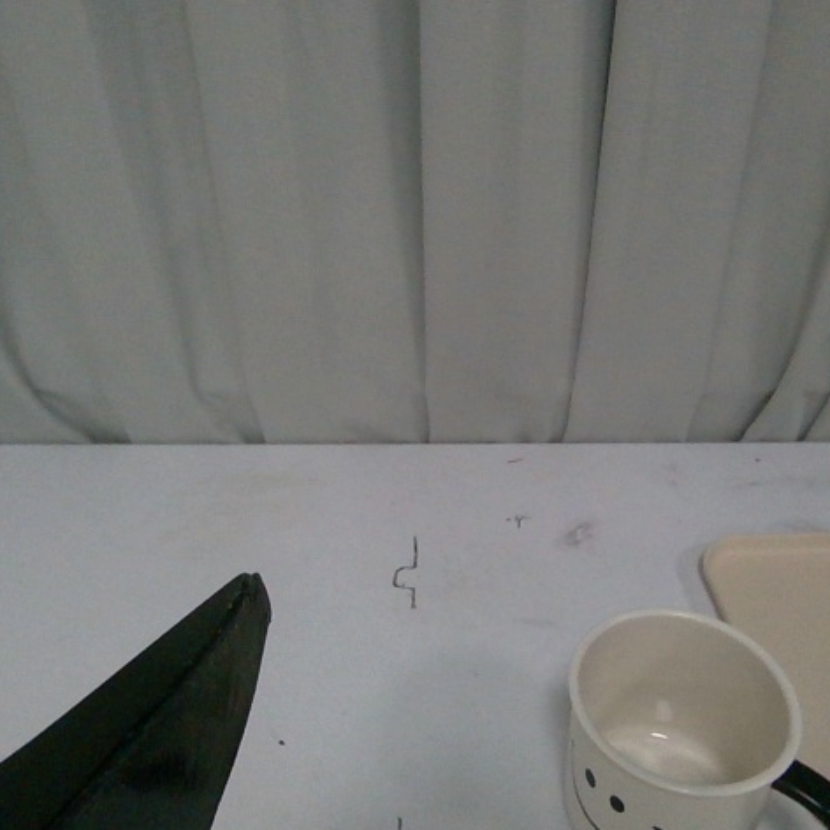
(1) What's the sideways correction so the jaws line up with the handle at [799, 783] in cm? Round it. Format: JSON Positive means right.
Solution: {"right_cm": 12}
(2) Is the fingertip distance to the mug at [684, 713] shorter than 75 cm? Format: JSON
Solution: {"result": true}
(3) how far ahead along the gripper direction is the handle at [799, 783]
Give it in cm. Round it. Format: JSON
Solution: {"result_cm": 9}
